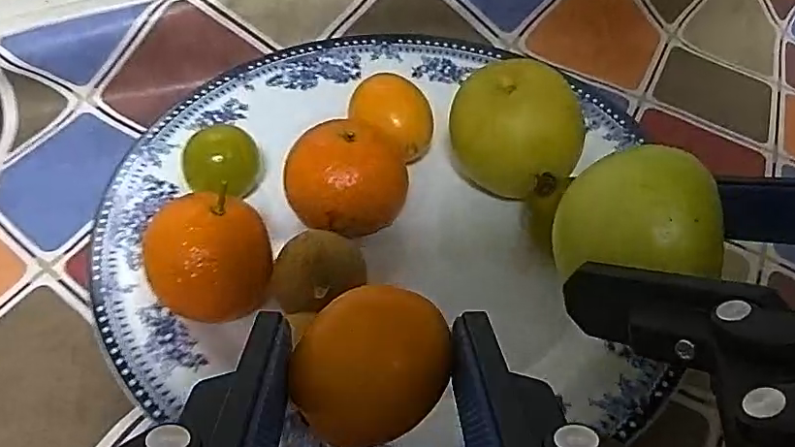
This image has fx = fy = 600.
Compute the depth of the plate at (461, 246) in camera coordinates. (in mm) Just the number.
204
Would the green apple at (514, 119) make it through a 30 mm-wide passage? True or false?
False
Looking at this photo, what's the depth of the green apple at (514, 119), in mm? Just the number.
194
